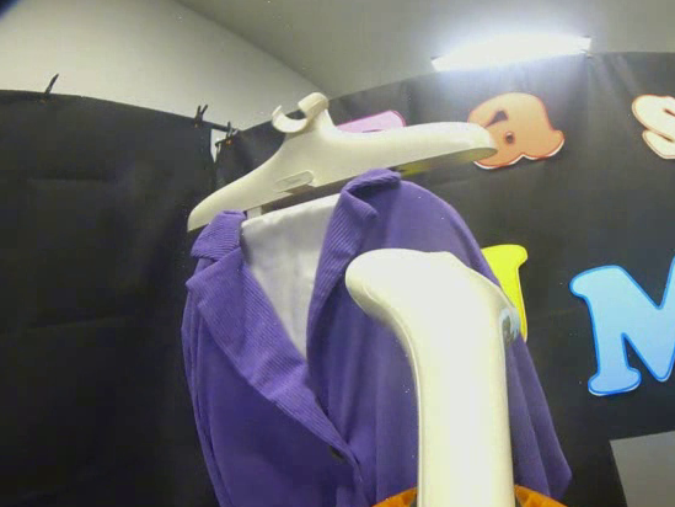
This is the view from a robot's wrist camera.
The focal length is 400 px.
the surface at <293, 390> camera depth: 350 millimetres.
the surface at <465, 110> depth estimate: 972 millimetres.
camera range to the surface at <215, 431>: 393 millimetres.
